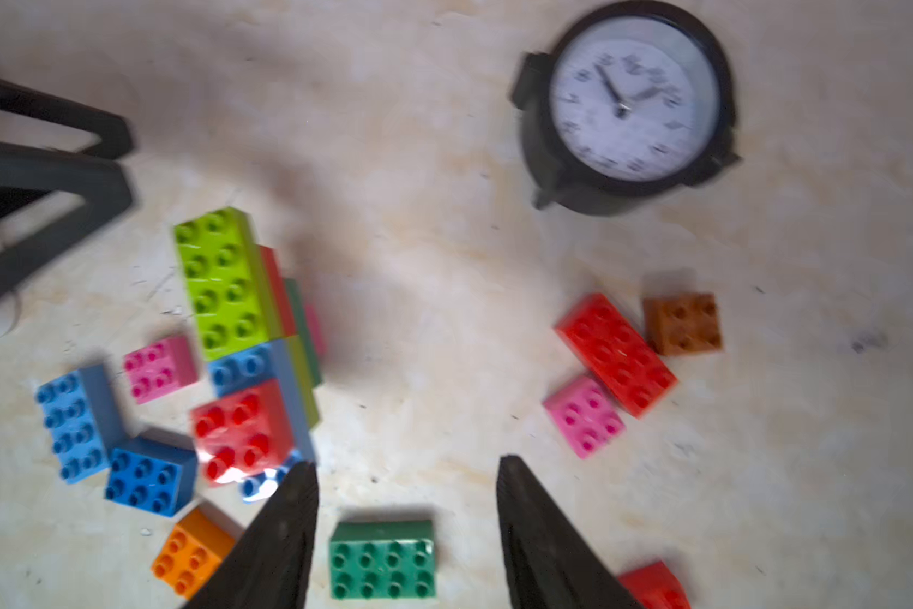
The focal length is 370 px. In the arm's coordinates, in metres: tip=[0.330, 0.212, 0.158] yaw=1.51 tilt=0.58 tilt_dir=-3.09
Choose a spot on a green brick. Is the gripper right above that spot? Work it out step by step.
Green brick: at (382, 557)
Going straight down, the gripper lands at: (421, 393)
Error right in the picture ≈ -0.023 m
Error up in the picture ≈ -0.087 m
Picture right, in the arm's axes = (cos(yaw), sin(yaw)) = (cos(1.51), sin(1.51)) = (0.061, 0.998)
Picture up, in the arm's axes = (-sin(yaw), cos(yaw)) = (-0.998, 0.061)
Move = error right × picture right + error up × picture up = -0.023 × (0.061, 0.998) + (-0.087) × (-0.998, 0.061) = (0.085, -0.028) m
New position = tip + move = (0.330, 0.212) + (0.085, -0.028) = (0.415, 0.184) m
Distance to move = √(0.085² + (-0.028)²) = 0.089 m
Lined up (within 0.02 m)? 0.089 ≥ 0.02, so no
